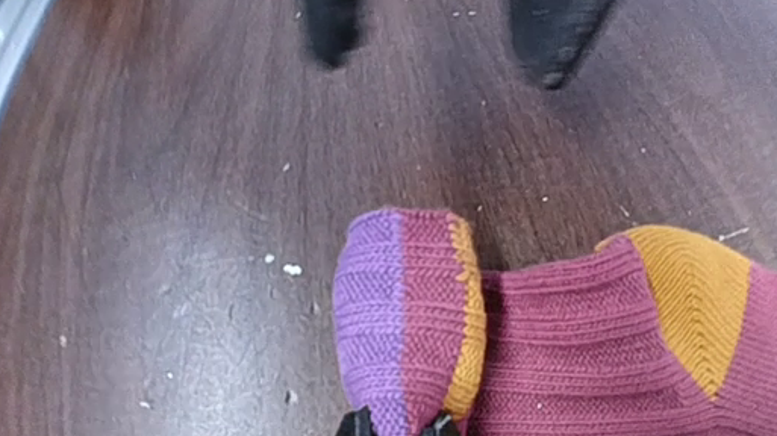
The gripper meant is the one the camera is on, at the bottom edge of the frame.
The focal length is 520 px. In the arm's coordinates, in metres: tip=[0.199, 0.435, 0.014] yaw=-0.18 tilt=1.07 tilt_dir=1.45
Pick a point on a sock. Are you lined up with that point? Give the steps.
Sock: pixel (671, 380)
Where the gripper would land if lowered straight down: (398, 433)
Offset right in the image: about 0.061 m
Offset up in the image: about 0.006 m
Image right, in the arm's axes = (cos(yaw), sin(yaw)) = (cos(-0.18), sin(-0.18)) = (0.984, -0.179)
Image up, in the arm's axes = (-sin(yaw), cos(yaw)) = (0.179, 0.984)
Move = offset right * image right + offset up * image up = 0.061 * (0.984, -0.179) + 0.006 * (0.179, 0.984) = (0.061, -0.005) m
Target = tip + move = (0.199, 0.435) + (0.061, -0.005) = (0.260, 0.430) m
Length of the move = sqrt(0.061^2 + (-0.005)^2) = 0.061 m
Lined up (within 0.02 m)? 0.061 >= 0.02, so no
